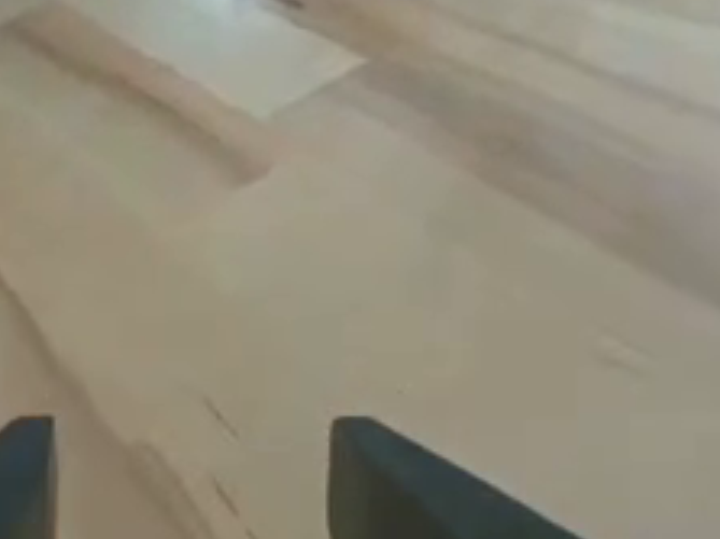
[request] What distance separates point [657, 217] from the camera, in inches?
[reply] I'd estimate 10.0 in.
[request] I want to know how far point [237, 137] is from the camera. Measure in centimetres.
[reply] Approximately 32.0 cm.
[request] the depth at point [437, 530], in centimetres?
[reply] Estimated at 8.3 cm.
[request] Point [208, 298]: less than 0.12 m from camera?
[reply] No
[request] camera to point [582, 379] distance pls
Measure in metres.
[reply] It's roughly 0.222 m from the lens.
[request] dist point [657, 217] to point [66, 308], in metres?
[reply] Roughly 0.143 m.
